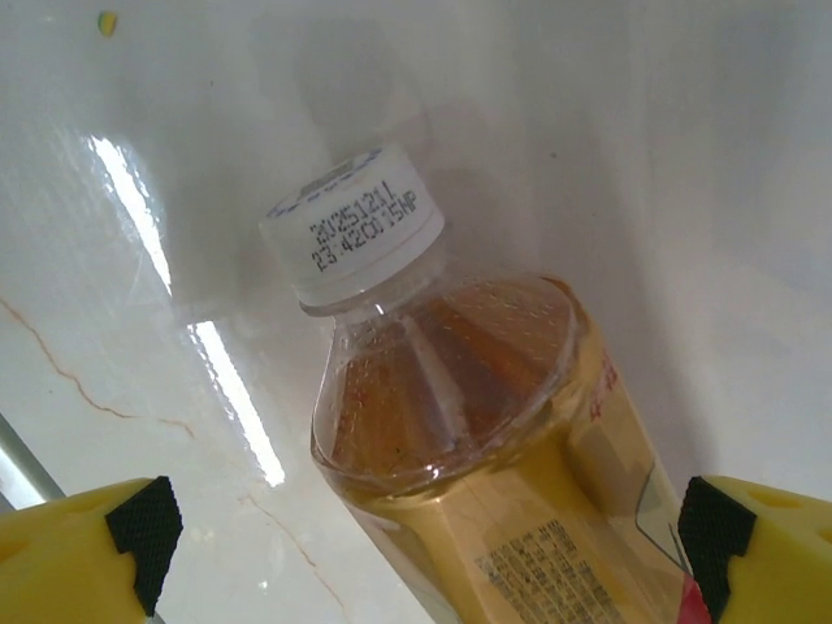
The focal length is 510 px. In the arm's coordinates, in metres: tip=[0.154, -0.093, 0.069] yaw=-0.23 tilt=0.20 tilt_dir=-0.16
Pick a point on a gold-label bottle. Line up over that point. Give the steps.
Gold-label bottle: at (521, 455)
Spot straight below the gripper: (425, 501)
Error right in the picture ≈ 0.015 m
Error up in the picture ≈ 0.013 m
Picture right, in the arm's axes = (cos(yaw), sin(yaw)) = (cos(-0.23), sin(-0.23)) = (0.974, -0.228)
Picture up, in the arm's axes = (-sin(yaw), cos(yaw)) = (0.228, 0.974)
Move = error right × picture right + error up × picture up = 0.015 × (0.974, -0.228) + 0.013 × (0.228, 0.974) = (0.018, 0.009) m
Goal = tip + move = (0.154, -0.093) + (0.018, 0.009) = (0.172, -0.084) m
Distance to move = √(0.018² + 0.009²) = 0.02012 m
Lined up before moving (within 0.02 m)? 0.02012 ≥ 0.02, so no
